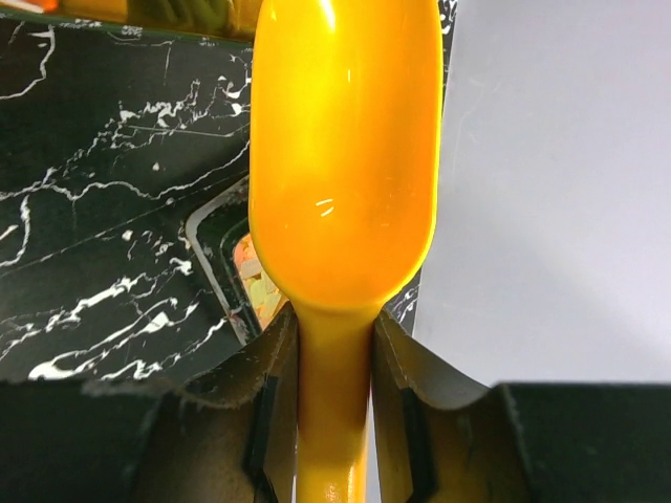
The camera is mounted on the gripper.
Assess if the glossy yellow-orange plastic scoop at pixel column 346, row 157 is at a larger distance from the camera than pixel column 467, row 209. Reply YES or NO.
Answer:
NO
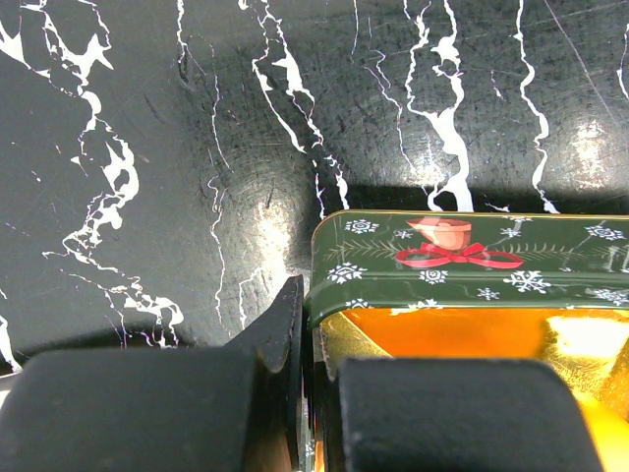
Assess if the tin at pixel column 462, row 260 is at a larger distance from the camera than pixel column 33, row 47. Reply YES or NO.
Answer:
NO
